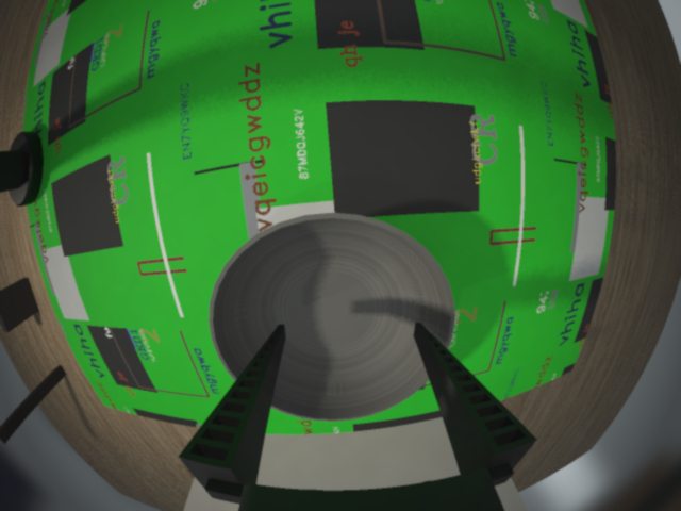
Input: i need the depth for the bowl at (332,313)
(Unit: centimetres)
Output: Approx. 20.3 centimetres.
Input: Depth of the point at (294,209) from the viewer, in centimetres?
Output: Approx. 18.2 centimetres.
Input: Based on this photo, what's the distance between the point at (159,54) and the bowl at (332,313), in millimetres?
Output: Approx. 261 millimetres.
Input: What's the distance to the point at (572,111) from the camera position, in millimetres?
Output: Approx. 161 millimetres.
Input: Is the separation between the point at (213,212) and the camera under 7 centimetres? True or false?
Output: False.
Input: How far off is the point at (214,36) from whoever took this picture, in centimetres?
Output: Approx. 13.8 centimetres.
